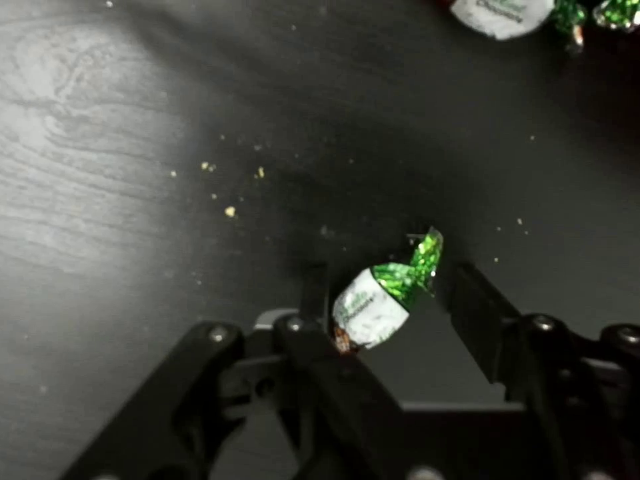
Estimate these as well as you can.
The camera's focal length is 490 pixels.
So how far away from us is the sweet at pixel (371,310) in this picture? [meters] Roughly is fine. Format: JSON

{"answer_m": 0.16}

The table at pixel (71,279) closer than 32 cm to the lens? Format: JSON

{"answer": true}

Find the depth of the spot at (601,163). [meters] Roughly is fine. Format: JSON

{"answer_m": 0.16}

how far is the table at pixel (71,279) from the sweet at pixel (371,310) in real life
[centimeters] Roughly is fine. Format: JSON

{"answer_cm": 10}

